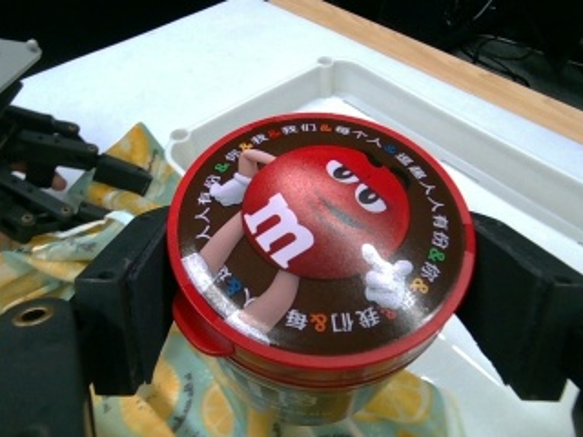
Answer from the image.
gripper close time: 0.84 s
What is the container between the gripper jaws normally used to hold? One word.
Candy

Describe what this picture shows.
A wrist-camera view of black gripper jaws around a round M&M's container with a red-rimmed lid, with lemon-patterned packaging and a white tray nearby.

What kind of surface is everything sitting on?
A white tabletop with a shallow white tray on it.

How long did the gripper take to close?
0.84 s

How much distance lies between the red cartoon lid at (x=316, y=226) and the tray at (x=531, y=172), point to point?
0.277m

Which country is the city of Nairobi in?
Kenya

